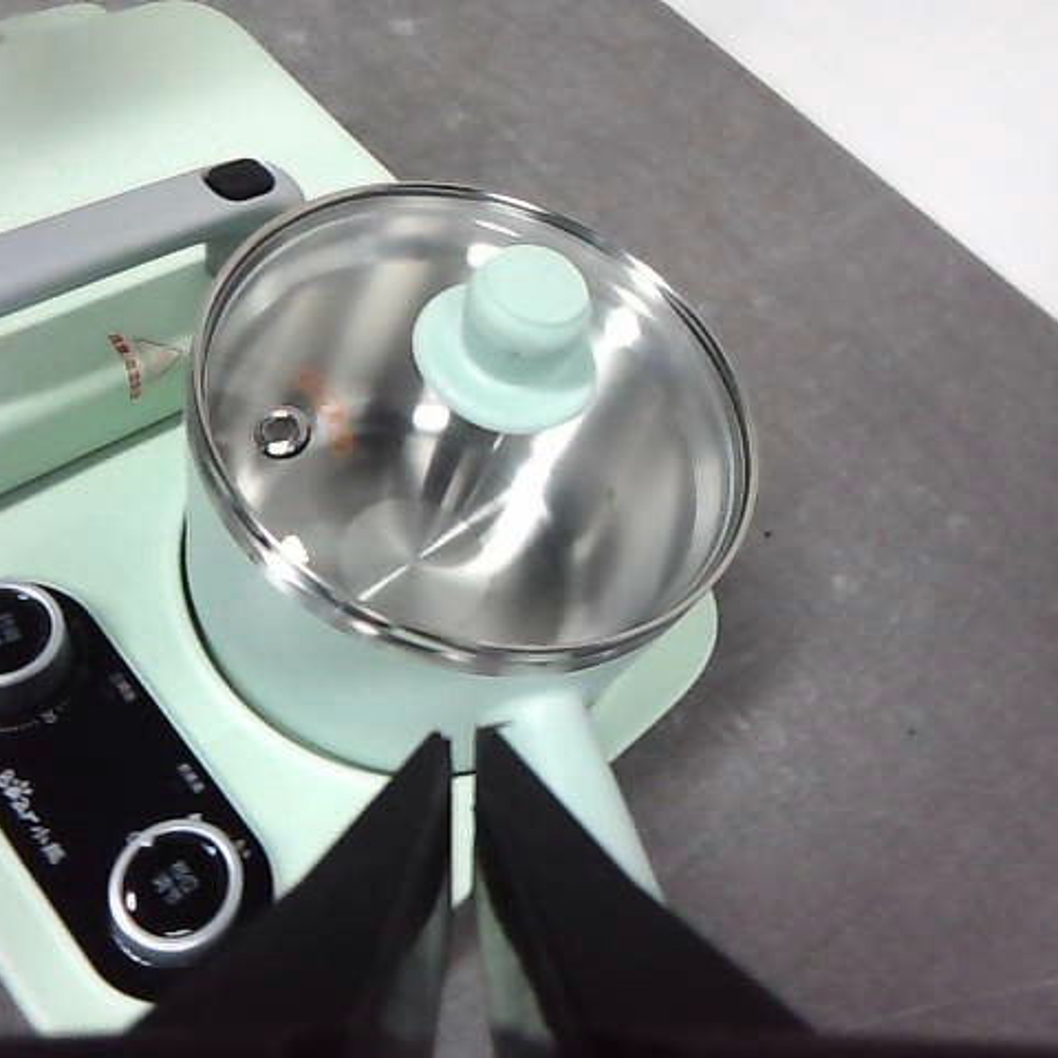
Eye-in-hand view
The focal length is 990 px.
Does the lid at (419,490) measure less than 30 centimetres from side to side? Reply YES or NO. YES
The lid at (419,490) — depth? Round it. Roughly 34 centimetres from the viewpoint.
